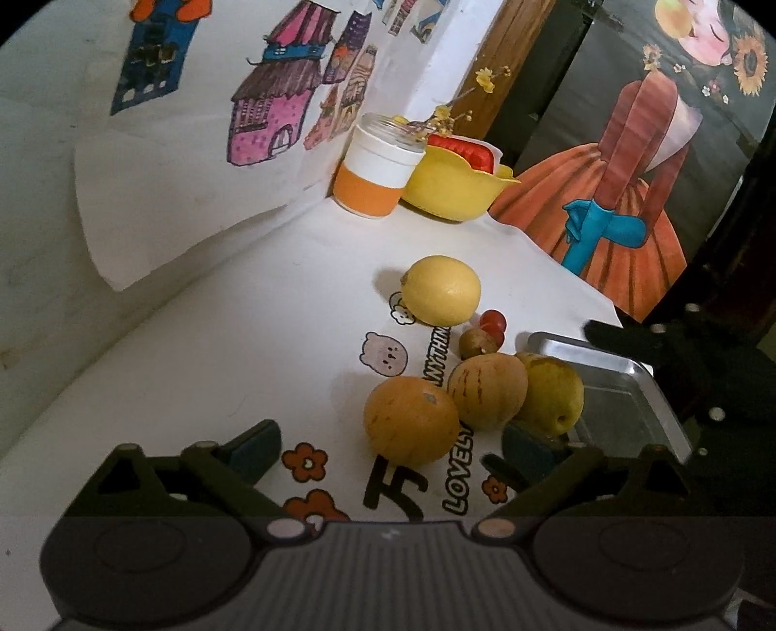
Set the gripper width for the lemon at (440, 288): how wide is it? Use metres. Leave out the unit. 0.059
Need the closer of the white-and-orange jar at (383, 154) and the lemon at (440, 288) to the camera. lemon
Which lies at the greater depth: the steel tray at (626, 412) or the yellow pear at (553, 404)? steel tray
